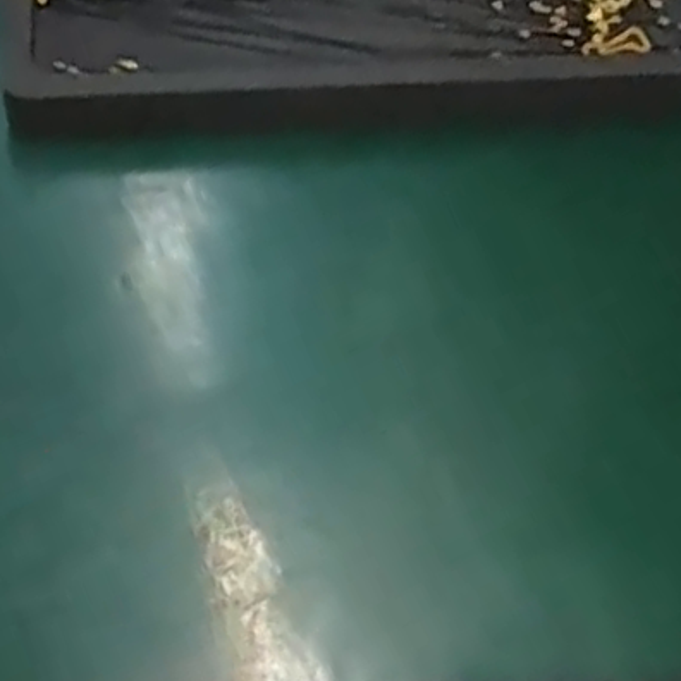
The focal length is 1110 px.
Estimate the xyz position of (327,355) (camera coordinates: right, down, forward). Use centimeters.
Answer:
(-0.4, 0.4, 33.7)

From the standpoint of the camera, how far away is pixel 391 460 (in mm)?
327

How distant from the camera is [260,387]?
33.2 centimetres

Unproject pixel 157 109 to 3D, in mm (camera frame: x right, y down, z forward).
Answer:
(-60, -75, 356)

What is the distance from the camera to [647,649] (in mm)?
306

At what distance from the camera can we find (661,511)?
320 millimetres

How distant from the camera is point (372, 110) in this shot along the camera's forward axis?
1.207ft

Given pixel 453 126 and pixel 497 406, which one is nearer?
pixel 497 406

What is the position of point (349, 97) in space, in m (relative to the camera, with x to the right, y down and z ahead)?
(0.003, -0.079, 0.363)

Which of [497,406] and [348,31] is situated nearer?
[497,406]

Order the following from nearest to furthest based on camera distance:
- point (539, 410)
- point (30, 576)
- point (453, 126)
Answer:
point (30, 576) < point (539, 410) < point (453, 126)

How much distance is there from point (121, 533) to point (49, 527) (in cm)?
2.1

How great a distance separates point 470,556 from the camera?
32.0cm

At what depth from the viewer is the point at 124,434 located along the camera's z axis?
0.323 m

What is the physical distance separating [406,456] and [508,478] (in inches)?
1.16

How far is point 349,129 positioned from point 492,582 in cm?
15.4

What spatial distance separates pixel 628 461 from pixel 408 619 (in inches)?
3.04

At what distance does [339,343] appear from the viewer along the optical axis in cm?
33.9

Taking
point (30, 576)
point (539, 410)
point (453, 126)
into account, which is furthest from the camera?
point (453, 126)

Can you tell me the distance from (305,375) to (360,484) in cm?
3.7

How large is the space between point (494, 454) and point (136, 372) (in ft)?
0.357

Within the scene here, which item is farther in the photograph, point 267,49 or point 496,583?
point 267,49

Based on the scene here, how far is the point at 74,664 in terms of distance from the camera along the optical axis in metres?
0.288
